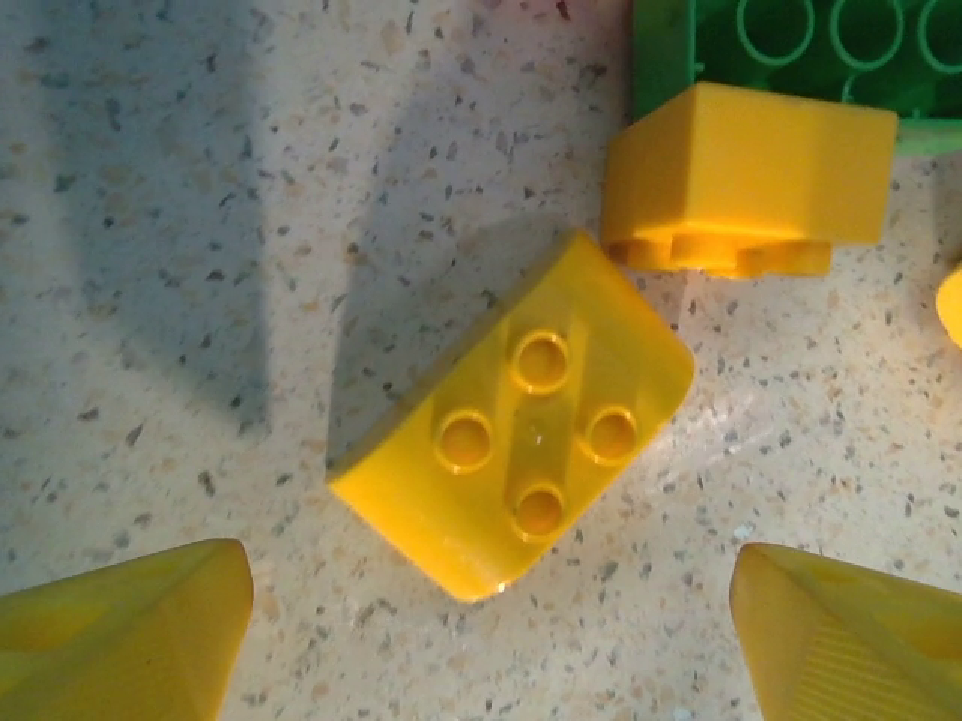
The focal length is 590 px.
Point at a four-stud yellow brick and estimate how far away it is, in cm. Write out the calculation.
Location: (519, 436)
Edge pixels: (397, 549), (647, 303)
Span in pixels = √((647 - 397)² + (549 - 303)²) = 351 px
Real span ≈ 5.7 cm
Depth = focal length · real span / span in pixels = 590 · 5.7 / 351 = 9.6 cm
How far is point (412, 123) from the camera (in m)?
0.101
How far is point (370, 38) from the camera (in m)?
0.098
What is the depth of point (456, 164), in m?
0.103
